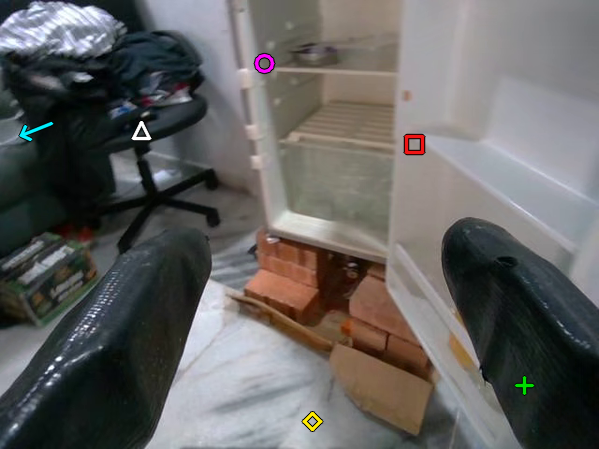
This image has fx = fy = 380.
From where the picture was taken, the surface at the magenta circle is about 86.5 cm away.
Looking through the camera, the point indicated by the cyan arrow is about 117.2 cm away.
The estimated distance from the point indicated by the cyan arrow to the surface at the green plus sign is 145.8 cm.
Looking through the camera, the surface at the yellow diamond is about 84.3 cm away.
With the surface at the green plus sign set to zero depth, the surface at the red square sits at 53.1 cm.
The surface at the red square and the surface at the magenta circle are 44.4 cm apart.
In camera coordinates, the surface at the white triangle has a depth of 117.2 cm.
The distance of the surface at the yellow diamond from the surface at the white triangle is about 94.9 cm.
